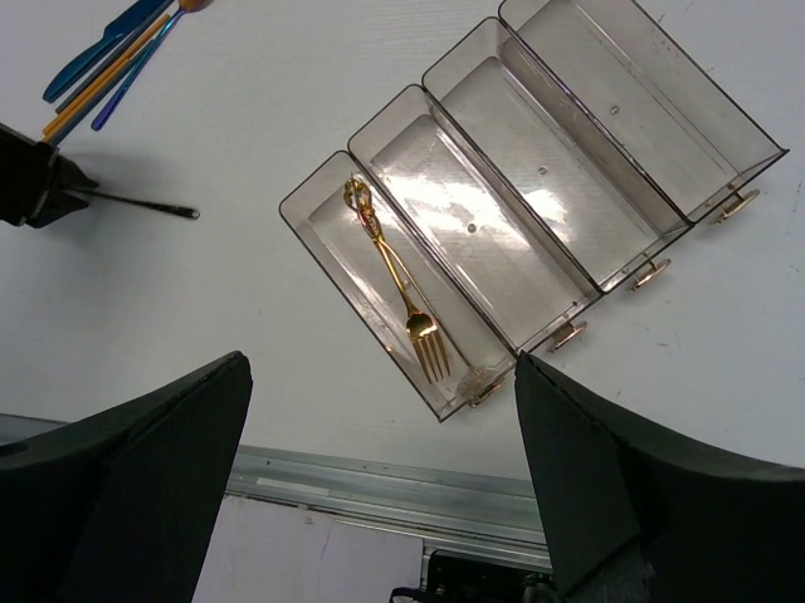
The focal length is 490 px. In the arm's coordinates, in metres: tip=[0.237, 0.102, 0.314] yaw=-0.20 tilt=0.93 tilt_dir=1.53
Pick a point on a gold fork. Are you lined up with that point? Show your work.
Gold fork: pixel (403, 283)
Where the gripper would land if lowered straight down: (466, 336)
Error right in the image ~ -0.059 m
Error up in the image ~ 0.048 m
Image right, in the arm's axes = (cos(yaw), sin(yaw)) = (cos(-0.20), sin(-0.20)) = (0.980, -0.199)
Image up, in the arm's axes = (-sin(yaw), cos(yaw)) = (0.199, 0.980)
Move = error right * image right + error up * image up = -0.059 * (0.980, -0.199) + 0.048 * (0.199, 0.980) = (-0.048, 0.059) m
Target = tip + move = (0.237, 0.102) + (-0.048, 0.059) = (0.189, 0.161) m
Distance to move = sqrt((-0.048)**2 + 0.059**2) = 0.076 m
Lined up (within 0.02 m)? 0.076 >= 0.02, so no
